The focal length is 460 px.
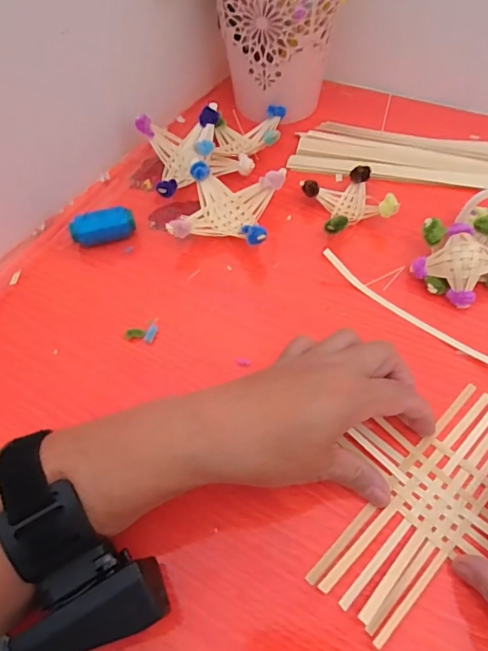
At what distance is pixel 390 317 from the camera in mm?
350

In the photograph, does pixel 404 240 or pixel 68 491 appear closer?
pixel 68 491

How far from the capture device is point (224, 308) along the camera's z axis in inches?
14.41

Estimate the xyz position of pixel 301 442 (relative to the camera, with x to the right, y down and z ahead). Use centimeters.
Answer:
(2.9, 6.0, 23.4)

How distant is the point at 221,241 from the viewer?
1.329ft

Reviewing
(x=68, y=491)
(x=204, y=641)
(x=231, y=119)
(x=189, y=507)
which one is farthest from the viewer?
(x=231, y=119)

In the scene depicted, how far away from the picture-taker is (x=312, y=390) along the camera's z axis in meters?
0.243

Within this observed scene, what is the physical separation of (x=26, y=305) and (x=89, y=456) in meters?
0.208

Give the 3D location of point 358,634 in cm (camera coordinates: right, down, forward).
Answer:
(5.9, 16.0, 23.9)

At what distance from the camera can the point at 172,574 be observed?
10.21 inches

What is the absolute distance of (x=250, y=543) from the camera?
26.6cm

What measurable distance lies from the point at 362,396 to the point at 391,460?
0.065m

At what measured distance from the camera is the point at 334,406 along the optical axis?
240 mm

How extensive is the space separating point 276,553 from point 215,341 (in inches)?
5.94

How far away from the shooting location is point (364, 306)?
35.6 cm

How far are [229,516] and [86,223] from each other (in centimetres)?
26.0

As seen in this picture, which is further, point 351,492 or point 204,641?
point 351,492

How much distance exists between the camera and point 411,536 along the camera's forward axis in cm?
26.3

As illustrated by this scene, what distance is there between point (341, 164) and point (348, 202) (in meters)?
0.063

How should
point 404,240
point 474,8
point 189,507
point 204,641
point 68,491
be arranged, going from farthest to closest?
point 474,8, point 404,240, point 189,507, point 204,641, point 68,491

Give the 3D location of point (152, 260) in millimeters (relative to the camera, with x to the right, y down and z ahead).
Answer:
(-79, -56, 397)

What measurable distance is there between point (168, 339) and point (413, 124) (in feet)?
1.195

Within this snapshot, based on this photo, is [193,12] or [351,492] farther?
[193,12]
